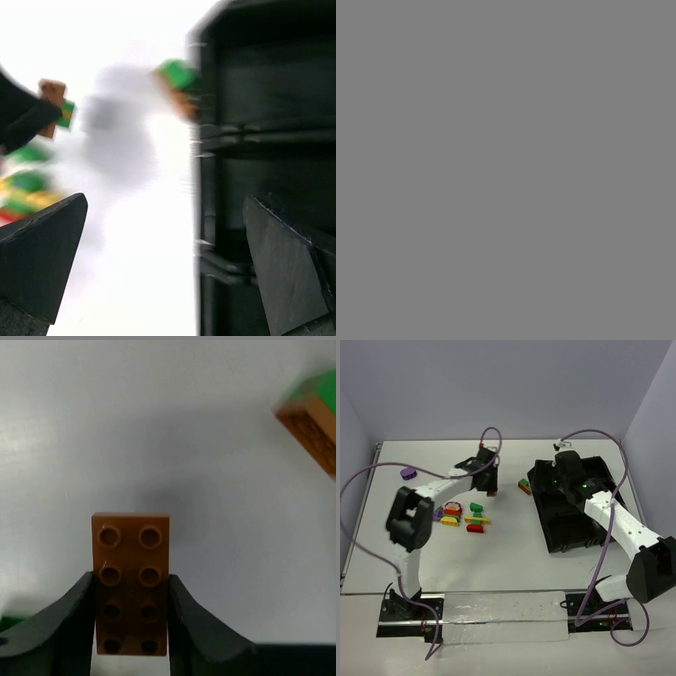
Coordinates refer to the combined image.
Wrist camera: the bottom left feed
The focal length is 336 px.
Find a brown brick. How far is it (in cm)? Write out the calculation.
Location: (131, 542)
Edges: (128, 654), (131, 514)
Size in pixels = √((131 − 128)² + (654 − 514)²) = 140 px
True size ≈ 6.1 cm
Depth = focal length × true size ÷ size in pixels = 336 × 6.1 ÷ 140 = 14.6 cm
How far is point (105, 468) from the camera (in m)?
0.19
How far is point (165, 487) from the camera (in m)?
0.20
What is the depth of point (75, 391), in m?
0.18
